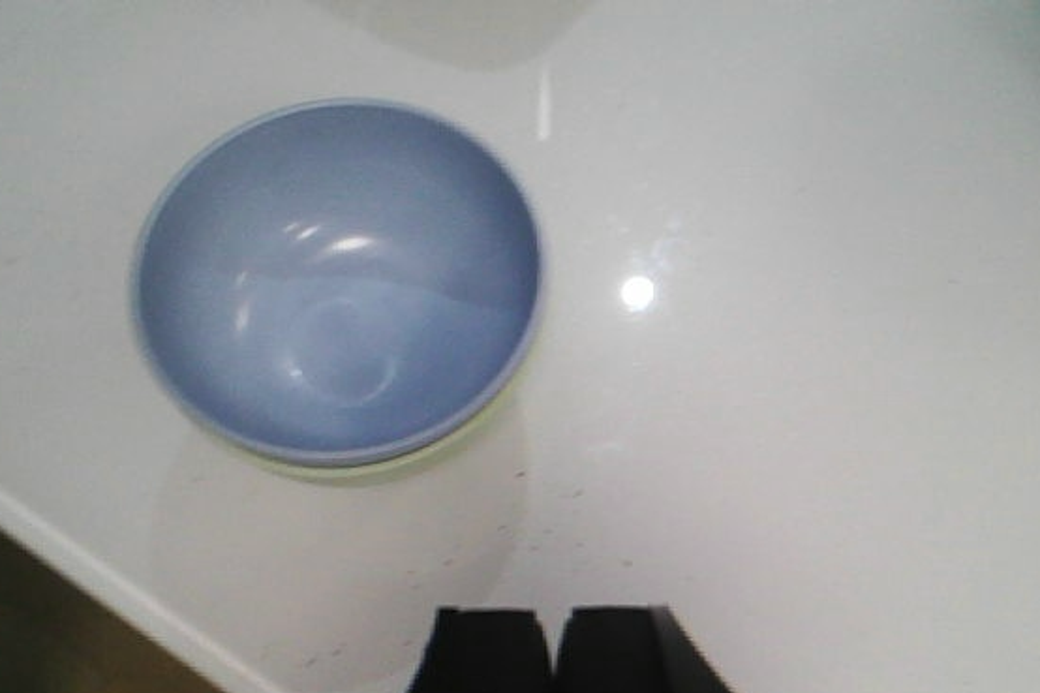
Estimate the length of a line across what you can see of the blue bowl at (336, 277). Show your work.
True span: about 13.2 cm
Opposite edges: (134, 284), (537, 284)
Span in the image = 537 - 134 = 403 px
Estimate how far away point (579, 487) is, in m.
0.35
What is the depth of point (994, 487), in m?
0.35
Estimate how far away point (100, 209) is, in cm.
40.5
